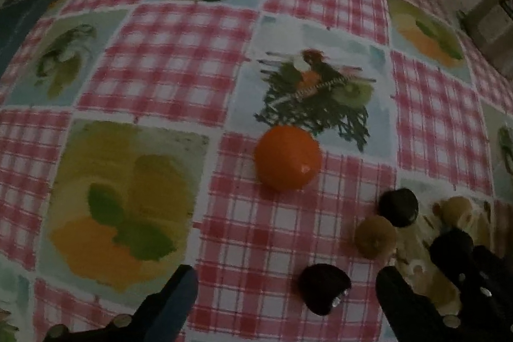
1. Out of the orange near (286, 155) and the kiwi near (375, 238), which is the smaller object in actual size?
The kiwi
2. When the orange near (286, 155) is moved to the kiwi near (375, 238), is the motion up or down in the image?
Down
3. Measured against the kiwi near (375, 238), does the orange near (286, 155) sit left or right in the frame?
Left
